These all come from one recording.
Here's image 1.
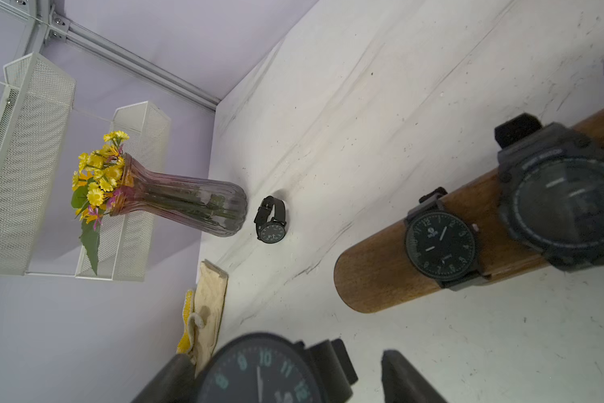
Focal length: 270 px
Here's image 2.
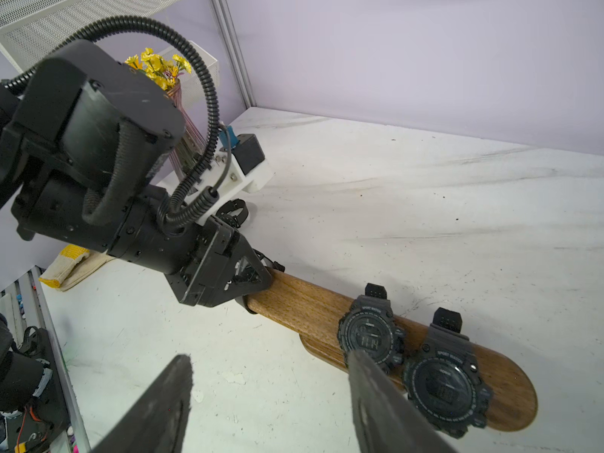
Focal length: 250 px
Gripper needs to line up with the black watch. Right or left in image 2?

right

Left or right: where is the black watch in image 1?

right

